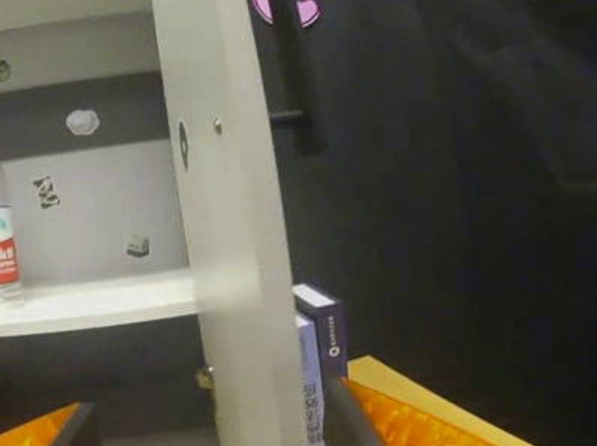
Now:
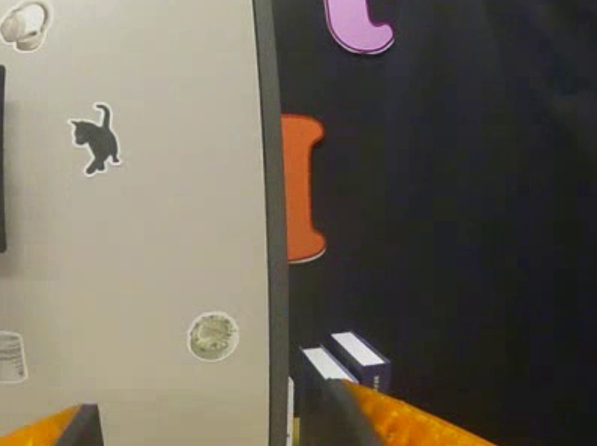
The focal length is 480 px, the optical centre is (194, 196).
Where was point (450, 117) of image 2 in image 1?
[379, 81]
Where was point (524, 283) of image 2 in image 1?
[472, 231]
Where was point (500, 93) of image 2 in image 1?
[425, 55]
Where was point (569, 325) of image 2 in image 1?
[523, 266]
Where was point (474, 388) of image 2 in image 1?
[441, 337]
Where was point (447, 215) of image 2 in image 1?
[387, 173]
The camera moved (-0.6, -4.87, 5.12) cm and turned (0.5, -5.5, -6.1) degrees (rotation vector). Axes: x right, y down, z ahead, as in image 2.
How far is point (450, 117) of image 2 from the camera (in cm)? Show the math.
Same point in image 1: (379, 81)
Lens distortion: too large to triangulate
Depth by eye ≈ 100.1 cm
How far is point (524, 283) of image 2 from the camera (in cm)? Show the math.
Same point in image 1: (472, 231)
Lens distortion: too large to triangulate
Depth by eye ≈ 97.2 cm
